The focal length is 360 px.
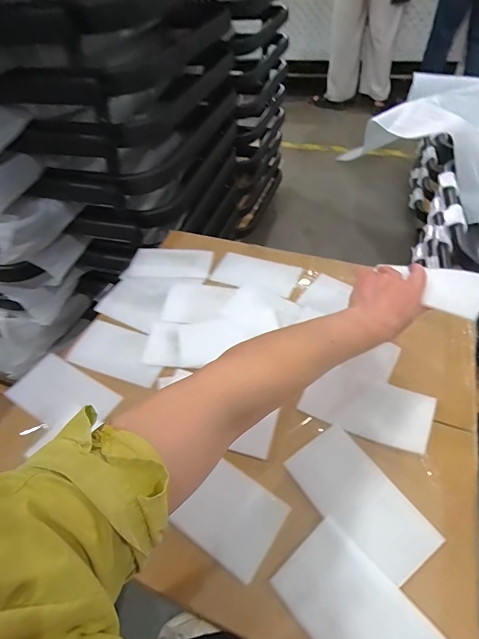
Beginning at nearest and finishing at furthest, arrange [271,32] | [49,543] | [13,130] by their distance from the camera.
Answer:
[49,543]
[13,130]
[271,32]

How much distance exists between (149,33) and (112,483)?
909mm

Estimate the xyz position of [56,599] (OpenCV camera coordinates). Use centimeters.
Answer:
(-8.0, 12.2, 15.9)

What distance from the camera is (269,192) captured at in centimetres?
164.6

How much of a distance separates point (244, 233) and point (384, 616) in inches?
49.37

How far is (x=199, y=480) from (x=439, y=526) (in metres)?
0.249

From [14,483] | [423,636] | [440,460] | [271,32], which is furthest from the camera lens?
[271,32]

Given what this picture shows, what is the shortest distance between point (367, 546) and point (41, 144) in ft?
2.418

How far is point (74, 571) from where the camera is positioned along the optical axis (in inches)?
6.59

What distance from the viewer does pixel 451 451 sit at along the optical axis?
0.398 metres

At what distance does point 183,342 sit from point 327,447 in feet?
0.812

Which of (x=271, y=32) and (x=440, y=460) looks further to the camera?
(x=271, y=32)

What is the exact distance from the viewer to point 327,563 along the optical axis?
1.090 feet

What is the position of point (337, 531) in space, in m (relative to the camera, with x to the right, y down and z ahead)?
(0.093, 0.201, 0.347)

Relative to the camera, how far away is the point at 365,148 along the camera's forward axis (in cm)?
183.4

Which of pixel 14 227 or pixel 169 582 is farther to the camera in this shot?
pixel 14 227

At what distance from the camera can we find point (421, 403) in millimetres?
420

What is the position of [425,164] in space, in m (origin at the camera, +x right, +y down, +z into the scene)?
(0.720, -0.601, 1.413)

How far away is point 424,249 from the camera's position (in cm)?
119.5

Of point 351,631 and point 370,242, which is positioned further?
point 370,242

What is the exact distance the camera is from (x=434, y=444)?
40.2 cm

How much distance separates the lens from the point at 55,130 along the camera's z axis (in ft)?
1.973

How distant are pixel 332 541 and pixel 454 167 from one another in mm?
1173
